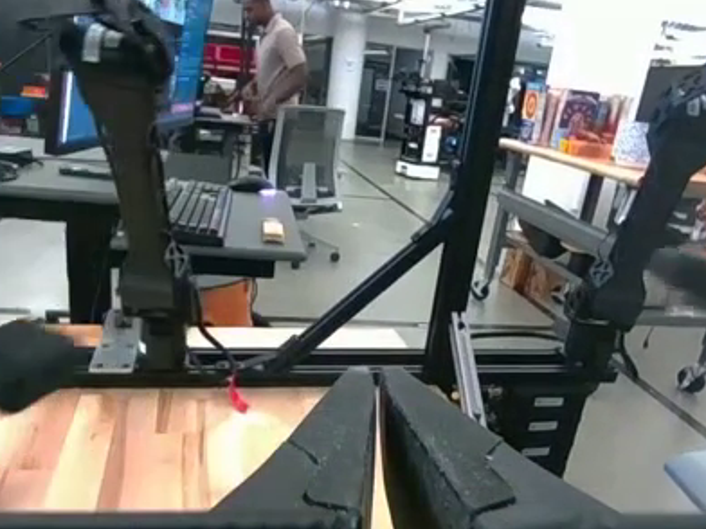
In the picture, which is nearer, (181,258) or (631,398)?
(181,258)

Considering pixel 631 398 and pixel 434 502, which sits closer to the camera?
pixel 434 502

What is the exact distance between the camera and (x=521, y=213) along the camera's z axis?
3.415 m

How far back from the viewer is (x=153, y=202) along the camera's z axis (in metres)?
0.575

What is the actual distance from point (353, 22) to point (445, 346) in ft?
15.160

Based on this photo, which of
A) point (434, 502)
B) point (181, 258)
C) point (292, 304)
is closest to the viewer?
point (434, 502)

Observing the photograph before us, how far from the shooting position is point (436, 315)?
76.7 centimetres

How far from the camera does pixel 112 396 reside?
0.654m

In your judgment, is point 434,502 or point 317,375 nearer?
point 434,502

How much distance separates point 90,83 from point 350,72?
186.01 inches

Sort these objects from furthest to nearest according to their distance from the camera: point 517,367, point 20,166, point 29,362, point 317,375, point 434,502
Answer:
point 20,166 > point 517,367 > point 317,375 > point 29,362 > point 434,502

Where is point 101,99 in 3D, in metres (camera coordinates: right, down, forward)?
(-0.220, -0.144, 0.503)

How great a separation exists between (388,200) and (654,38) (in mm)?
2358

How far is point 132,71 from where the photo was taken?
0.486 m

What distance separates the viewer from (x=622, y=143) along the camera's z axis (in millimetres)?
2833

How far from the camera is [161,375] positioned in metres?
0.687

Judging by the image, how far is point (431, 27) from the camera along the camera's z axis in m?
4.996

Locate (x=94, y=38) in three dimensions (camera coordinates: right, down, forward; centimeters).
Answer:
(-21.1, -18.4, 47.0)

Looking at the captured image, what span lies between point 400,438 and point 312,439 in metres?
0.016

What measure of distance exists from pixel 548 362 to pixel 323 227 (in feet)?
12.596

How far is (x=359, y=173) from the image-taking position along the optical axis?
17.067 feet

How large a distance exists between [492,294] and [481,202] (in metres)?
3.199

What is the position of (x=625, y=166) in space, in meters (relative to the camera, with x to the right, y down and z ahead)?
(1.224, -0.440, 2.702)
